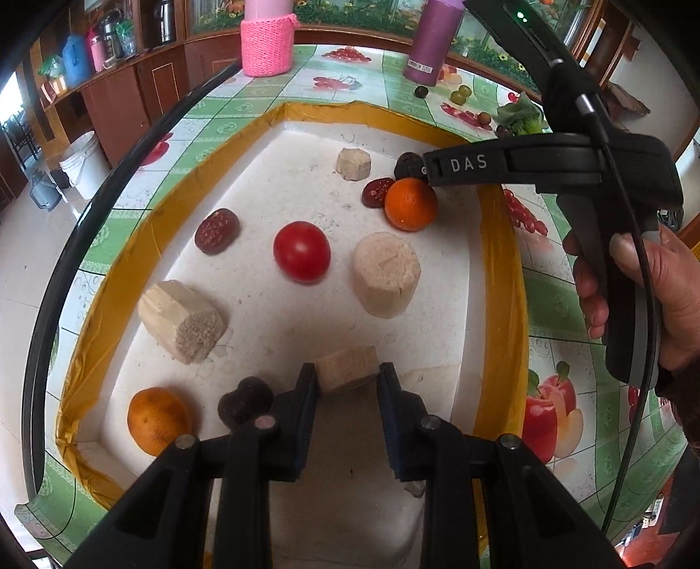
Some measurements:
need width of the red fruit @ 302,250

3.3 cm

Ranking the red fruit @ 302,250 and the orange fruit @ 411,200 by distance from the camera, which comes out farther?

the orange fruit

